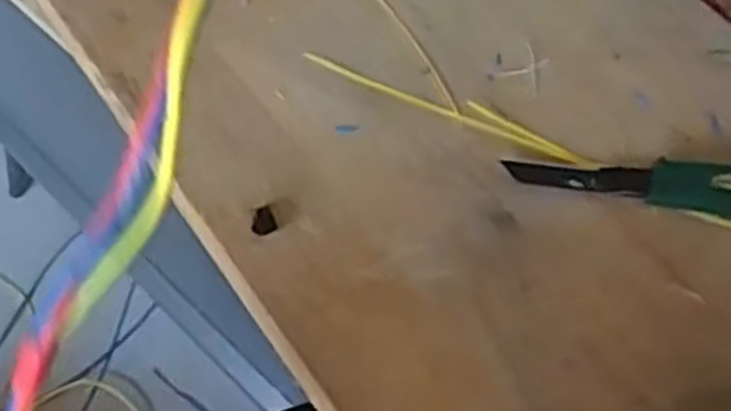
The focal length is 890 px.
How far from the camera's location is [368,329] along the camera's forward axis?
0.444m

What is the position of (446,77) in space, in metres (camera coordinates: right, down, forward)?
(0.050, -0.081, 0.553)

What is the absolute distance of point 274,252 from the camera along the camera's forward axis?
46.7 centimetres

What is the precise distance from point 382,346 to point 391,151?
126mm

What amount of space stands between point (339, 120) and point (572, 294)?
164mm

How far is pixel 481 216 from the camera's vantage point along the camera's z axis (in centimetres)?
50.1

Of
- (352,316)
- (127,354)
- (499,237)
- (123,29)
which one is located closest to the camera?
(352,316)

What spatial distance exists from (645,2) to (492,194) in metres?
0.217

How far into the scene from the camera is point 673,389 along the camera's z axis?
46.0 centimetres

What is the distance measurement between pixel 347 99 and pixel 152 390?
497 mm

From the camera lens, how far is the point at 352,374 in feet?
1.416

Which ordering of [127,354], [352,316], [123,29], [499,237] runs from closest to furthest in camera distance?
[352,316]
[499,237]
[123,29]
[127,354]

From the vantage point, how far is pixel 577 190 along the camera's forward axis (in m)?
0.517

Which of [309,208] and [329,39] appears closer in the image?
[309,208]

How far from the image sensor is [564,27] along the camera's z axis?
588 mm

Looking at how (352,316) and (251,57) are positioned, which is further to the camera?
(251,57)

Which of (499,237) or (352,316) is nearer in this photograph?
(352,316)

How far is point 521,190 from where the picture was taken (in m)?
0.509

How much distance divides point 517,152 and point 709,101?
14.3 cm

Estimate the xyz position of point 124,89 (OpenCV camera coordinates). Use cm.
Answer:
(-14.1, -6.8, 51.3)

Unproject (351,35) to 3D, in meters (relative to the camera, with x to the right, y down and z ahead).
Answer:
(-0.009, -0.109, 0.560)

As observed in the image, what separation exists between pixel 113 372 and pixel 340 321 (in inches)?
21.40

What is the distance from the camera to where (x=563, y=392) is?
452mm
